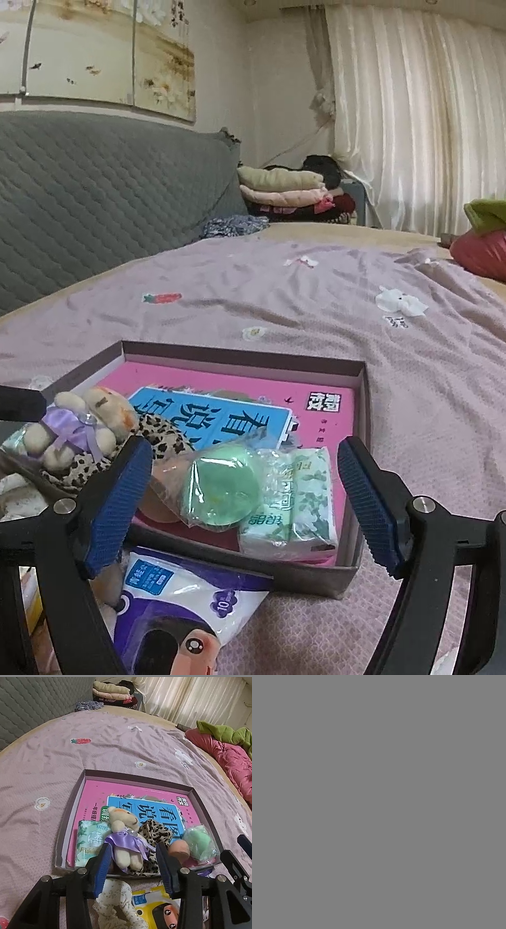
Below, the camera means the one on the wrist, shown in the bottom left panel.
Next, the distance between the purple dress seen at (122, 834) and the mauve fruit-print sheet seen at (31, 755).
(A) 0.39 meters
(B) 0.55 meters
(A) 0.39 meters
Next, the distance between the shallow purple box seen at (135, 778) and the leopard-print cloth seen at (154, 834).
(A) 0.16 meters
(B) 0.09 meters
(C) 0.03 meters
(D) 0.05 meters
(A) 0.16 meters
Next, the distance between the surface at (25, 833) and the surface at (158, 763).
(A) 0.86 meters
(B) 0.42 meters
(B) 0.42 meters
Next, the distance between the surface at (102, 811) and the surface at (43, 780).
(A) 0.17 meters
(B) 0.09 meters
(A) 0.17 meters
